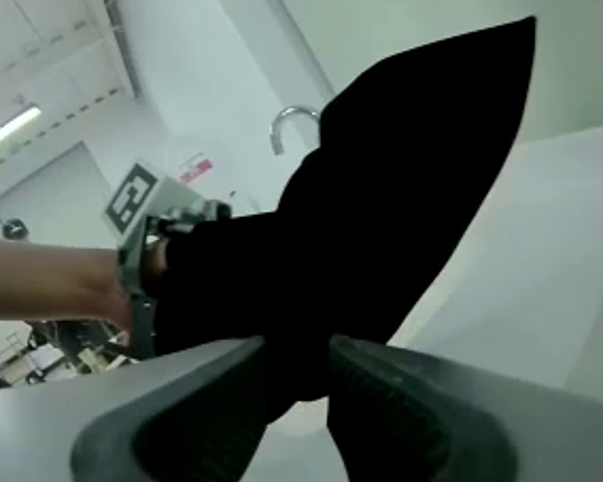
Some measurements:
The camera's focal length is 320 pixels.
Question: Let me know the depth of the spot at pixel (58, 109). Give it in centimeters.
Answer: 323.3 centimeters.

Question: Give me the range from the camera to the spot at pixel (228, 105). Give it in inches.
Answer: 44.6 inches.

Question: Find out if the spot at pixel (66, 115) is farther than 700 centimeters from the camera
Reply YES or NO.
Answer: NO.

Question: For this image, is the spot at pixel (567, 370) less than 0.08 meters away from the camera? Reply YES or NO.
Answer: NO.

